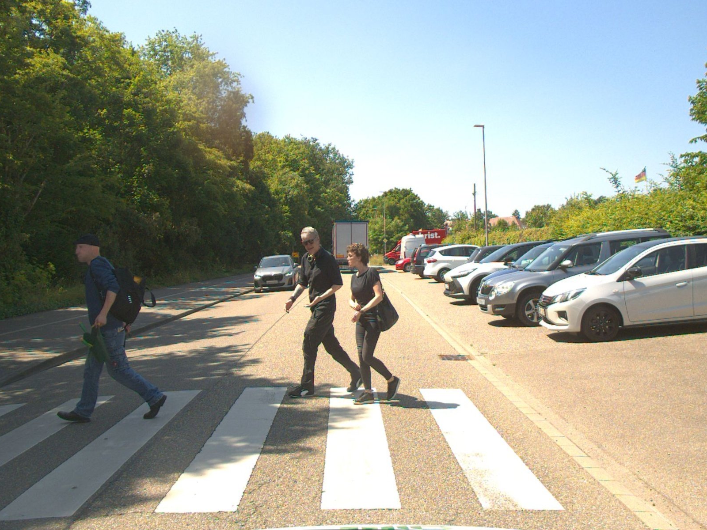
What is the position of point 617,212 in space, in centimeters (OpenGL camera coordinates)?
(864, 163, -2327)

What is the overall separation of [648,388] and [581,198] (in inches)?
926

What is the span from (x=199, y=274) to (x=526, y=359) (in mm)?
34898

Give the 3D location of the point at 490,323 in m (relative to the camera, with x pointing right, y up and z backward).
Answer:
(2.92, -1.18, -15.17)

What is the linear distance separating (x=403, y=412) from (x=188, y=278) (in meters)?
34.5

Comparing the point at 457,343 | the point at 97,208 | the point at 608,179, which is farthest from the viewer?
the point at 97,208

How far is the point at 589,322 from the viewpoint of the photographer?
11.4 meters

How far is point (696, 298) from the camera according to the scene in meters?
11.3

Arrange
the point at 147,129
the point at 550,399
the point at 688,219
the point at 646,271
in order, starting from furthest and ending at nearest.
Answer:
the point at 147,129 > the point at 688,219 > the point at 646,271 > the point at 550,399

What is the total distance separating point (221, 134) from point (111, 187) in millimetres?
30744

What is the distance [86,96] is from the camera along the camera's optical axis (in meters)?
29.2

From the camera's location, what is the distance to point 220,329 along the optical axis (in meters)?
15.4

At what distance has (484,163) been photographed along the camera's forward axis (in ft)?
140

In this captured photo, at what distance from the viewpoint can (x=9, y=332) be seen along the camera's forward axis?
15.5 meters

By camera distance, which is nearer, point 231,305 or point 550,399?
point 550,399

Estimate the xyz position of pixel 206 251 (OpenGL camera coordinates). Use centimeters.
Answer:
(-1000, 90, -4848)

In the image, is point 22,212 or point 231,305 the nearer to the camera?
point 231,305

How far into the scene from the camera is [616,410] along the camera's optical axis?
6903mm

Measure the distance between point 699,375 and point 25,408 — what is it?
7.57 metres

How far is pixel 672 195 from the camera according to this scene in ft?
67.4

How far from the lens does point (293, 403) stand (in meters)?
7.48

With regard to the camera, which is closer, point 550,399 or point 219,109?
point 550,399

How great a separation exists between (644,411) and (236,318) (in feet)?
41.3
